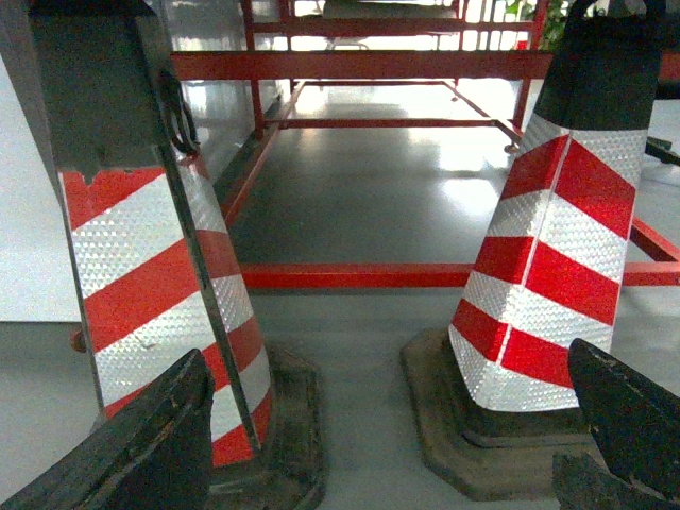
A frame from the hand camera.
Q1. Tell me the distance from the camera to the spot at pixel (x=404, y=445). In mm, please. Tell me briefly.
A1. Looks like 721 millimetres.

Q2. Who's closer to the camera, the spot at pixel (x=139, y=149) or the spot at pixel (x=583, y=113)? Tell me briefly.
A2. Closer: the spot at pixel (x=139, y=149)

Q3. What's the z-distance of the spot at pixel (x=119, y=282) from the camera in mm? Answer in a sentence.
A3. It's 451 millimetres away.

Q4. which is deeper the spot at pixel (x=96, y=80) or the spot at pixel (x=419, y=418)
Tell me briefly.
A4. The spot at pixel (x=419, y=418).

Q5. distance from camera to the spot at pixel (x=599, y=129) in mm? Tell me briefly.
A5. Roughly 492 millimetres from the viewpoint.

